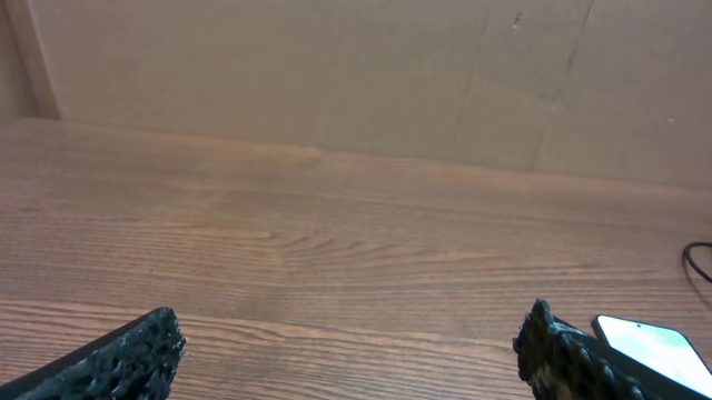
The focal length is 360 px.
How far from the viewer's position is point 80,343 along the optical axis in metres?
0.263

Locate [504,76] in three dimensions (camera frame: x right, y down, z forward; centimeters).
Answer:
(23.1, -19.5, 56.2)

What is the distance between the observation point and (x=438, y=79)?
0.568 meters

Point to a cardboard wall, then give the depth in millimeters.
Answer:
[356, 79], 572 millimeters

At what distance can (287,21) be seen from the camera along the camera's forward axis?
0.535 meters

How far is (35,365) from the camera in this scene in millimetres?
247

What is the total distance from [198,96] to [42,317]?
41.1cm

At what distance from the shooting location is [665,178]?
25.07 inches

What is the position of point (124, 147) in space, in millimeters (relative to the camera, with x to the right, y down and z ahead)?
(-357, -82, 550)

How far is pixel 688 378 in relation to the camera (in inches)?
11.11

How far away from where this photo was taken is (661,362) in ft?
0.956

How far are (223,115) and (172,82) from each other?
0.091 meters

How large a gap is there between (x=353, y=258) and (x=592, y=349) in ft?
1.026

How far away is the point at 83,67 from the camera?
1.898 feet

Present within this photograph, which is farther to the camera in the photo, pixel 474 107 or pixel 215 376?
pixel 474 107

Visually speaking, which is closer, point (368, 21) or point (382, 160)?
point (368, 21)

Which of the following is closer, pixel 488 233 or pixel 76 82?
pixel 488 233

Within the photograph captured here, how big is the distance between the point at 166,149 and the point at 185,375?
0.405m
